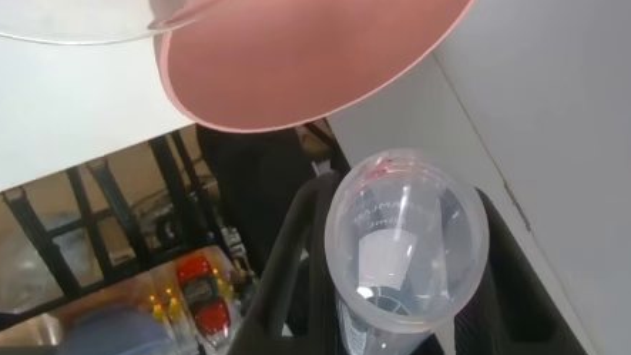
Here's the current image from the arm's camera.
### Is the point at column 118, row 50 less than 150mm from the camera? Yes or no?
no

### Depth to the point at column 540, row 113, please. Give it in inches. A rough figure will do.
~12in

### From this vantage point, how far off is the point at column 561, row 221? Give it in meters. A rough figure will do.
~0.34m

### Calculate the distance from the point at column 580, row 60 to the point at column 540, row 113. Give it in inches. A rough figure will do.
~2in

